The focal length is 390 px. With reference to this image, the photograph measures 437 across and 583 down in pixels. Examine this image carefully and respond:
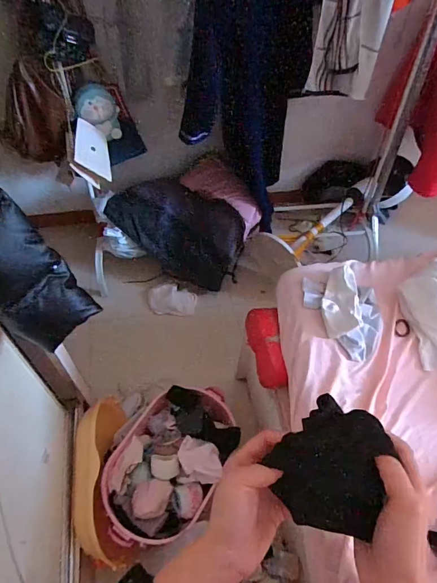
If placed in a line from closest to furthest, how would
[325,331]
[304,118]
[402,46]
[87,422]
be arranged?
1. [325,331]
2. [87,422]
3. [402,46]
4. [304,118]

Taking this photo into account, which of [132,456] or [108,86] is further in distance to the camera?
[108,86]

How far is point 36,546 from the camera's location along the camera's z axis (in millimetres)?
839

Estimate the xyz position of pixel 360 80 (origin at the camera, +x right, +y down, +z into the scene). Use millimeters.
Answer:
(481, -715, 1320)

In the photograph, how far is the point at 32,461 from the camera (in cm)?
87.0

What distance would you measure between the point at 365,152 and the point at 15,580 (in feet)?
5.839

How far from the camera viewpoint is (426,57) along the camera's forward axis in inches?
52.65

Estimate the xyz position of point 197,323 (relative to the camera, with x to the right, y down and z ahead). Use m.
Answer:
(-0.089, 0.141, 1.686)

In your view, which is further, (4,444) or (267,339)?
(267,339)

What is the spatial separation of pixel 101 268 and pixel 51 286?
1035 mm

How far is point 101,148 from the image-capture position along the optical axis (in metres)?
1.399

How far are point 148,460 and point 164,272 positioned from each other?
0.797m

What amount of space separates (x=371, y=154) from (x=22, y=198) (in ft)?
4.626

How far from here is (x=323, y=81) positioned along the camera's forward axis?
1385mm

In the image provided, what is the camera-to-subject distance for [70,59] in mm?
1273

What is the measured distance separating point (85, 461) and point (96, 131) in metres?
1.080

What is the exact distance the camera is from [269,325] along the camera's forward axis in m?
0.993

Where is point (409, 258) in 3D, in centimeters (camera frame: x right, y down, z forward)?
(50.8, -8.8, 103.8)

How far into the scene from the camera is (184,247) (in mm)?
1686

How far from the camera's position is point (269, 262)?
168.3cm

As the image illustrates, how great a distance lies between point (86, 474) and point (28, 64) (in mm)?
1228

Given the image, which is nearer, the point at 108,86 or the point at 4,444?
the point at 4,444

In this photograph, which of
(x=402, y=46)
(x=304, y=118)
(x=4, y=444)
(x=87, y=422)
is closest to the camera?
(x=4, y=444)
